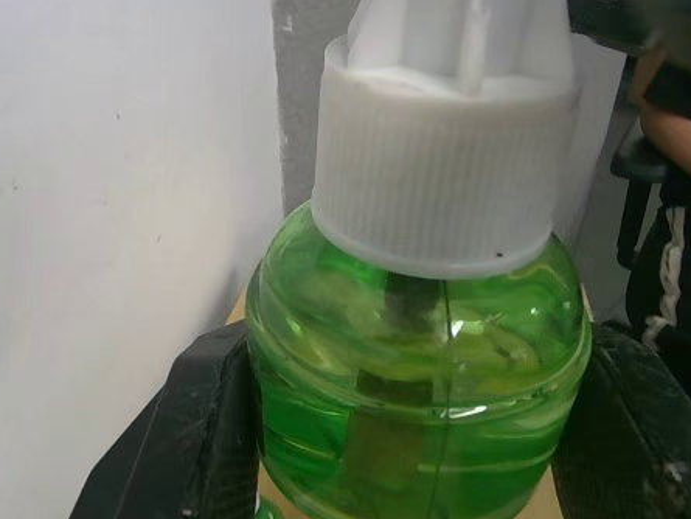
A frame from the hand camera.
* **depth at the spot at 163,255:** 0.415 m
* **depth reading for the green liquid bottle at pixel 418,378:** 0.065 m
* **camera depth of the spot at 263,277:** 0.076 m
* **camera range to the spot at 67,103:** 0.294 m
* **the spot at 112,221 depth (from camera):** 0.342 m
* **depth of the spot at 441,440:** 0.067 m
